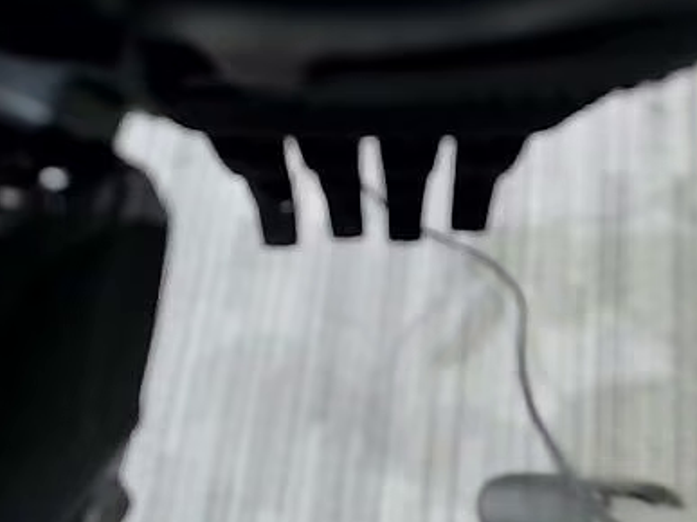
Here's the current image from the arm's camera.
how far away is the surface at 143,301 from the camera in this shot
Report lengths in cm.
It's about 8.5 cm away.
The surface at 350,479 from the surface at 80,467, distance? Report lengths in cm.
I'd say 57.5 cm.
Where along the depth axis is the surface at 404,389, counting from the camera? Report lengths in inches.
Its depth is about 24.7 in.
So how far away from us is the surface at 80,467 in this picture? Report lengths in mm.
About 86 mm from the camera.
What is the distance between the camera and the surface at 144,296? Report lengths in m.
It's about 0.085 m away.
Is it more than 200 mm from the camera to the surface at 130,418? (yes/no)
No
